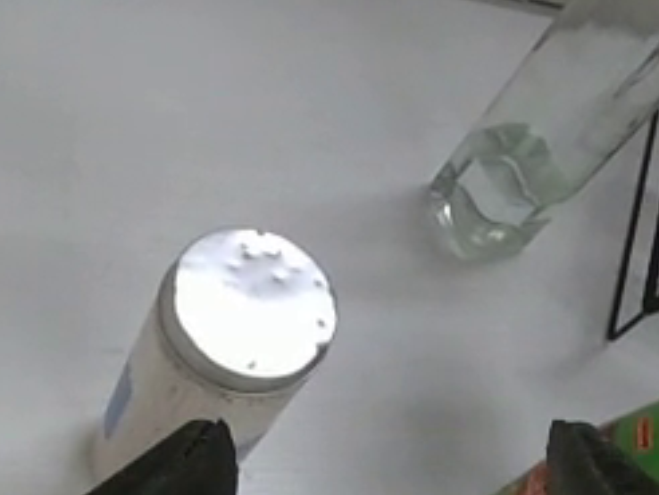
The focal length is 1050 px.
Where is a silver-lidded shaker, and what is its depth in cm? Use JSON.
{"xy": [226, 341], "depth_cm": 32.2}
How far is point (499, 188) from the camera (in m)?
0.540
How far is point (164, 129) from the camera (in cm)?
53.2
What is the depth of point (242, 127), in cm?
55.4
